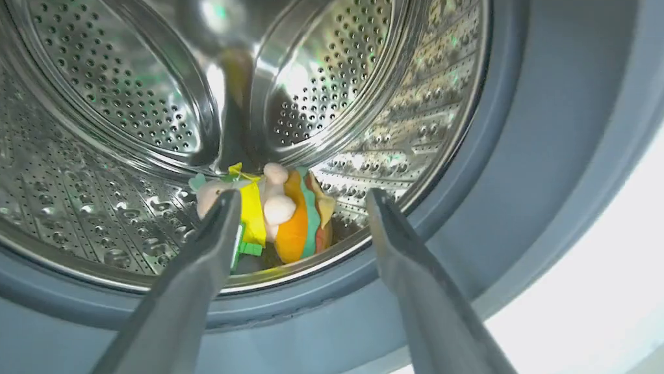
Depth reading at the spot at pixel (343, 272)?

It's about 0.267 m away.

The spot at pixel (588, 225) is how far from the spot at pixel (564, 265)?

It's about 0.042 m.

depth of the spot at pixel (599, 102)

About 0.123 m from the camera.

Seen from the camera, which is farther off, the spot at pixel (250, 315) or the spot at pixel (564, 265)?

The spot at pixel (250, 315) is further away.

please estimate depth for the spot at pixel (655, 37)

The camera is 0.103 m from the spot at pixel (655, 37).

